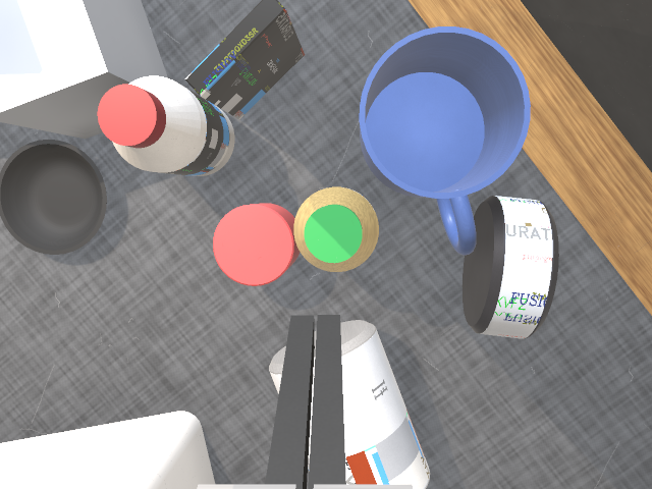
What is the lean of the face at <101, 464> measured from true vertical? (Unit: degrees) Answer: approx. 0°
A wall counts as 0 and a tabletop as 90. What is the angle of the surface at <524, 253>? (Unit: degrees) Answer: approx. 73°
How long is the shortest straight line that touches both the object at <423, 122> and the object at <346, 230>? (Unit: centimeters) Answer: approx. 1.5 centimeters
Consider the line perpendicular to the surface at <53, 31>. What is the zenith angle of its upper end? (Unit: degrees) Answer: approx. 0°
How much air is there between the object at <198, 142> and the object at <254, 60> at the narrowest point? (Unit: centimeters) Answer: approx. 0.4 centimeters
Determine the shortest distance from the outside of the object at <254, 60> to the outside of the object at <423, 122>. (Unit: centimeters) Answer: approx. 5.4 centimeters
